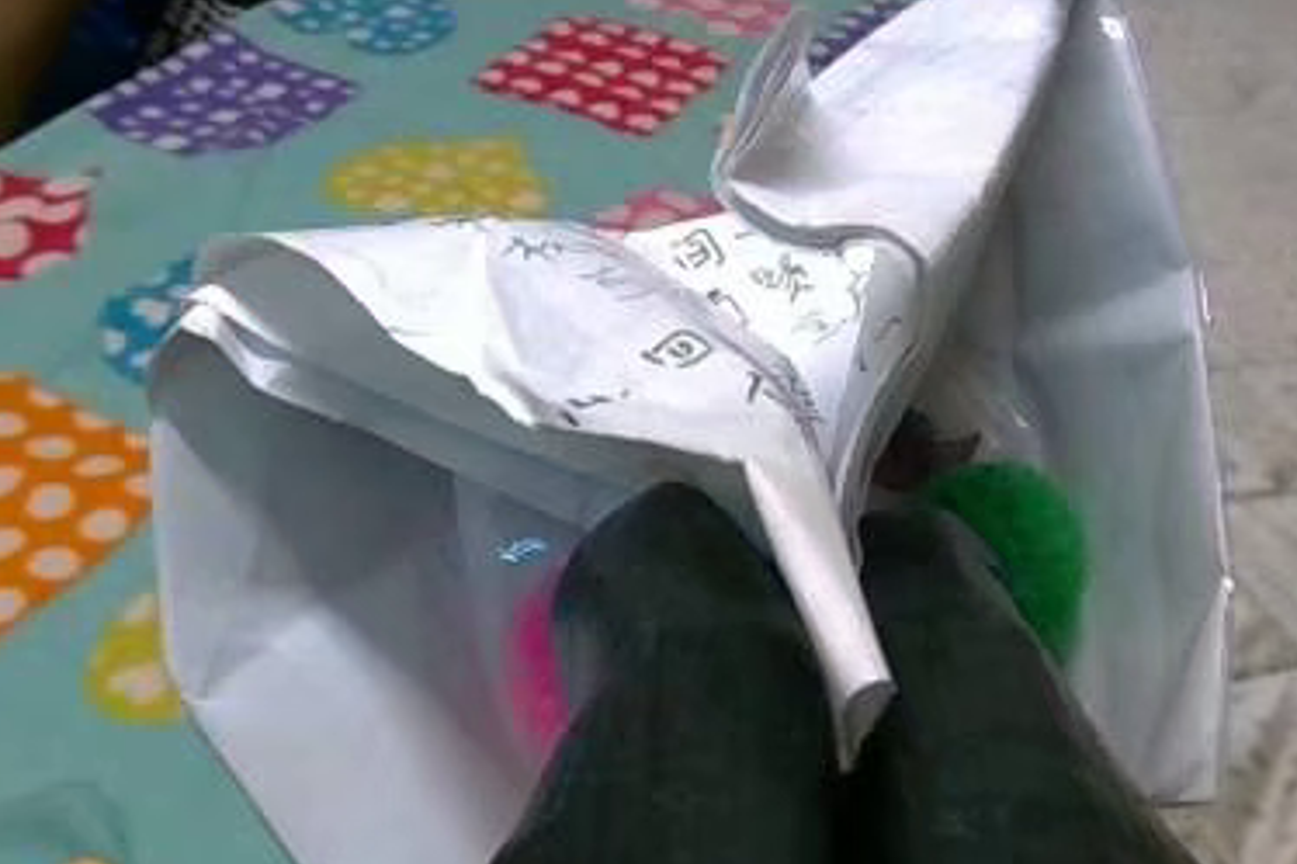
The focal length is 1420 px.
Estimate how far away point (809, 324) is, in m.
0.110
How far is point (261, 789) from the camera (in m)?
0.118
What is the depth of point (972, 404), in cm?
13.0
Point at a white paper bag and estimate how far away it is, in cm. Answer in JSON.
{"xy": [407, 407], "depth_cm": 10.9}
